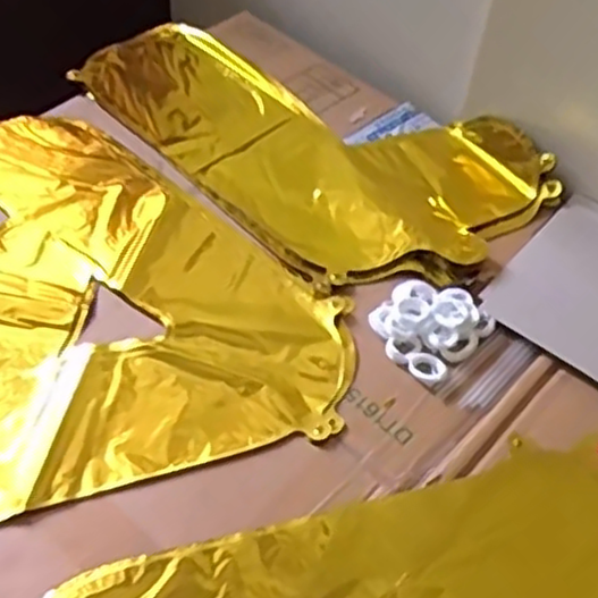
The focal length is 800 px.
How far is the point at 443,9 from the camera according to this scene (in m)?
1.358

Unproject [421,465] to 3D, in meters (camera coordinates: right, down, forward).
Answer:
(0.082, 0.111, 0.525)

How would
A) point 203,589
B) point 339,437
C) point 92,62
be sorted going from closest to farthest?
1. point 203,589
2. point 339,437
3. point 92,62

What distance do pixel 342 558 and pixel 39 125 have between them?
473mm

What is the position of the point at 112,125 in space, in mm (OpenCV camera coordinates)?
(-168, -157, 744)

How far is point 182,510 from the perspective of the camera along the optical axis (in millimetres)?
498

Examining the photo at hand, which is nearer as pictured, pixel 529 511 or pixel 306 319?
pixel 529 511

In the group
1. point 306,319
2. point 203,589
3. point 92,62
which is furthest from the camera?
point 92,62

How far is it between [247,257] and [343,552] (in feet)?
0.819

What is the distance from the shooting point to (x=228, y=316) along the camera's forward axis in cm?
59.1

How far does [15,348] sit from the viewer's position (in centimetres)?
56.7

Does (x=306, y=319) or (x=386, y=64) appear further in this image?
(x=386, y=64)

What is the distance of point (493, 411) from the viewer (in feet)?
1.826

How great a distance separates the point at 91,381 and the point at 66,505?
0.297 feet

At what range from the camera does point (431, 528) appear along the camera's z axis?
1.616 ft

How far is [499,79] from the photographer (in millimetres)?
711

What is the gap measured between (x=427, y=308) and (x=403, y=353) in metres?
0.044

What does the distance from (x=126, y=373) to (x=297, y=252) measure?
17.1 cm

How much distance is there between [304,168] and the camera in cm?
70.0

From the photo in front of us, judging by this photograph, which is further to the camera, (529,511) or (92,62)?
(92,62)

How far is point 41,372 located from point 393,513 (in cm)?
25.8

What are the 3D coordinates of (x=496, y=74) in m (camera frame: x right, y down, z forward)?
(0.173, -0.197, 0.708)

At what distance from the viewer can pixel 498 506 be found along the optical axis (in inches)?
19.82
